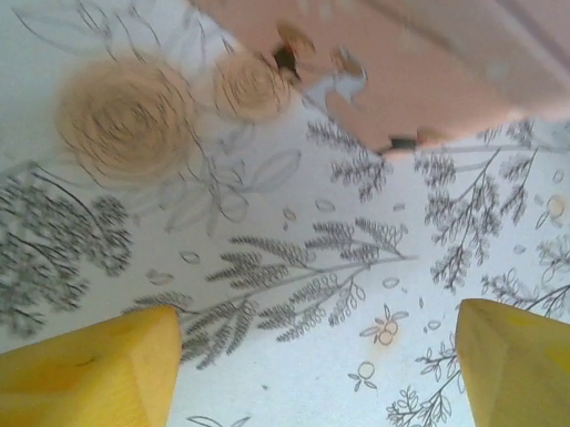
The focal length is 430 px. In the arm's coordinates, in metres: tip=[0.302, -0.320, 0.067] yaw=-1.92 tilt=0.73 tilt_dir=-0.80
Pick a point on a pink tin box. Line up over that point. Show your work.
Pink tin box: pixel (430, 22)
Going straight down, the gripper lands at: (262, 302)
Error right in the picture ≈ 0.018 m
Error up in the picture ≈ 0.062 m
Picture right, in the arm's axes = (cos(yaw), sin(yaw)) = (cos(-1.92), sin(-1.92)) = (-0.342, -0.940)
Picture up, in the arm's axes = (-sin(yaw), cos(yaw)) = (0.940, -0.342)
Move = error right × picture right + error up × picture up = 0.018 × (-0.342, -0.940) + 0.062 × (0.940, -0.342) = (0.052, -0.038) m
Target = tip + move = (0.302, -0.320) + (0.052, -0.038) = (0.354, -0.358) m
Length of the move = √(0.052² + (-0.038)²) = 0.064 m
Lined up before moving (within 0.02 m)? 0.064 ≥ 0.02, so no
